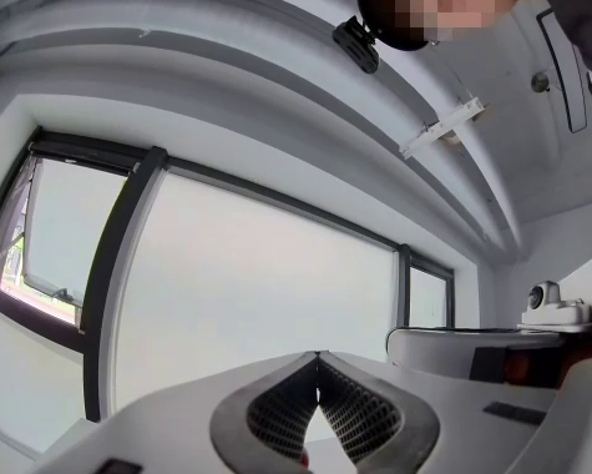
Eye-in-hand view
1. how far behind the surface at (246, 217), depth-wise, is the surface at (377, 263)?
29.2 cm
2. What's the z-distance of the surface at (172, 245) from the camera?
76.4 cm
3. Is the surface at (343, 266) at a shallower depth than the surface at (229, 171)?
no
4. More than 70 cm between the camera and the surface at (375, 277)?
yes
